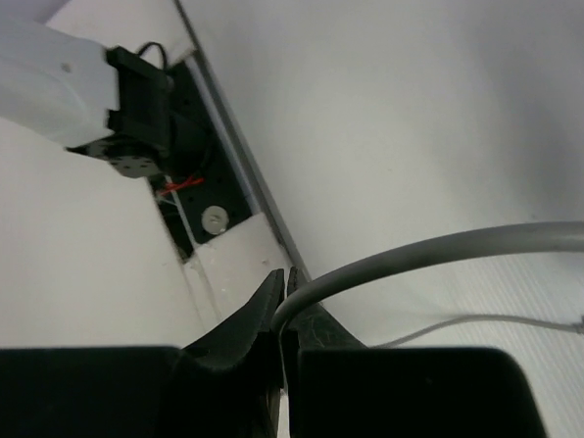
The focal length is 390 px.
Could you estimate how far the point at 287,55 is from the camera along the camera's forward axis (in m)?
0.394

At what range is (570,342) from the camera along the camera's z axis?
0.915ft

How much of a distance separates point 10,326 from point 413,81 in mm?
602

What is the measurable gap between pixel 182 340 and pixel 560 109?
1.347 ft

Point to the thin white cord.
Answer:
(447,244)

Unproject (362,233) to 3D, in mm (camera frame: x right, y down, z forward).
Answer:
(63, 13, 350)

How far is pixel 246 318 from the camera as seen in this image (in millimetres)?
94

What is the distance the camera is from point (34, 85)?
232 mm

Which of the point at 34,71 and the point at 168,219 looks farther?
the point at 168,219

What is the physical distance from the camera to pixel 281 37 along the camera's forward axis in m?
0.398

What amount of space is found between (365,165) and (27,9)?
0.500 metres

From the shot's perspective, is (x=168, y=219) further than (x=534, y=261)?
Yes

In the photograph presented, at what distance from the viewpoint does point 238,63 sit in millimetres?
417

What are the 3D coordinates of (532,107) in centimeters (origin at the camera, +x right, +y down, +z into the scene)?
(19.1, -8.9, 30.1)

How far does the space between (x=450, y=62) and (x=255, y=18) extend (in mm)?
209

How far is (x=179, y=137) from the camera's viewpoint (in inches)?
14.32

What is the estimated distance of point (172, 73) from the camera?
1.448 feet

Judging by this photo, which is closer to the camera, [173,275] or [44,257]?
[173,275]
